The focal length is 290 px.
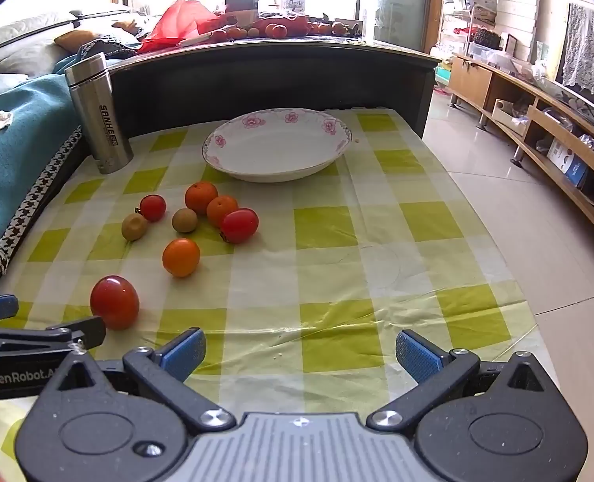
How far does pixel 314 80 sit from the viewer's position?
0.43 m

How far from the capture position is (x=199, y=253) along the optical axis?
0.785ft

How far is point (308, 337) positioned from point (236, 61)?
40.9cm

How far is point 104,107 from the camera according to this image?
12.42 inches

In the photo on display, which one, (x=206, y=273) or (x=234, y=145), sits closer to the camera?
(x=206, y=273)

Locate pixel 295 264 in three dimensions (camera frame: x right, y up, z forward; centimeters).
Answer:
(-0.2, -2.0, 24.7)

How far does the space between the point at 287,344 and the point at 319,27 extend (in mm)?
814

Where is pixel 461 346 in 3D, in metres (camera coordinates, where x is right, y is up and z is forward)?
(0.121, -0.075, 0.181)

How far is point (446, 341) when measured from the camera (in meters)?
0.18

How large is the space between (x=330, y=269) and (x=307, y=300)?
3.7cm

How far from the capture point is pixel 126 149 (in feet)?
1.26

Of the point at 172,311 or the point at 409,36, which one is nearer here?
the point at 172,311

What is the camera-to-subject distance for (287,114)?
0.40 meters

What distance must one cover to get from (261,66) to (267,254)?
323 millimetres

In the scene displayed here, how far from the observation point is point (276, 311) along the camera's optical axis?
8.43 inches

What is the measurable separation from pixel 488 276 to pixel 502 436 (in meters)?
0.22

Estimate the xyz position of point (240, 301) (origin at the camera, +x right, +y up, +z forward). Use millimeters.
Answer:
(-44, -47, 222)

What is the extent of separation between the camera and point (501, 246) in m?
0.68

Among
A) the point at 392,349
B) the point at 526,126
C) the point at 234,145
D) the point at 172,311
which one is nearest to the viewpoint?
the point at 392,349

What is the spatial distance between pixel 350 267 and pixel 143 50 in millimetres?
818

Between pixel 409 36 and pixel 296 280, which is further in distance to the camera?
pixel 409 36

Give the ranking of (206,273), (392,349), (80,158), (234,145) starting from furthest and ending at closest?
(80,158) > (234,145) > (206,273) > (392,349)

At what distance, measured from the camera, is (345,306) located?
0.21m
